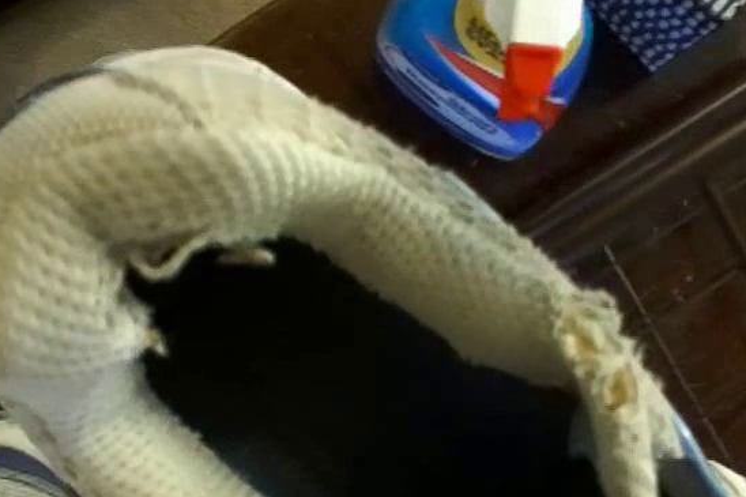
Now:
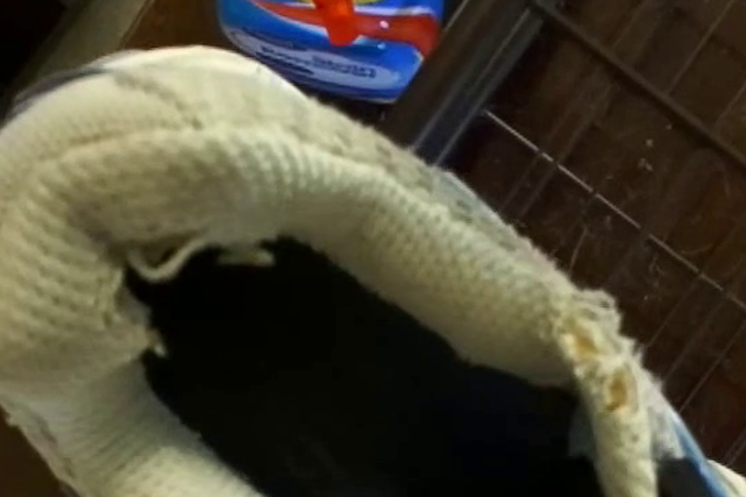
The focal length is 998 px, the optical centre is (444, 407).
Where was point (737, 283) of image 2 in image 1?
[712, 425]
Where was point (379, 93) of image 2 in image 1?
[487, 146]
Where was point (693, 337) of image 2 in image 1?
hidden
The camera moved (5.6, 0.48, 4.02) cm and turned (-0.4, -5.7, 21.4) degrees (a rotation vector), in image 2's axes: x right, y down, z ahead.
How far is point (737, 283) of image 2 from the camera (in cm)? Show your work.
In image 1: (712, 425)
Lens distortion: small
Without the rotation = (712, 425) rotated by (0.4, 5.7, -21.4) degrees = (806, 298)
Parallax in x = 806 - 737 = 69 px
Pixels from centre = 806 - 444 = 362 px
Depth = (focal length * move right - pixels from centre * move ahead) / parallax = (998 * 5.6 - 362 * 4.02) / 69 = (5588.8 - 1455.24) / 69 = 4133.56 / 69 = 59.9 cm
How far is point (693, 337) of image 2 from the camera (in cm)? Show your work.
In image 1: hidden, so can't triangulate
Depth: about 59.9 cm
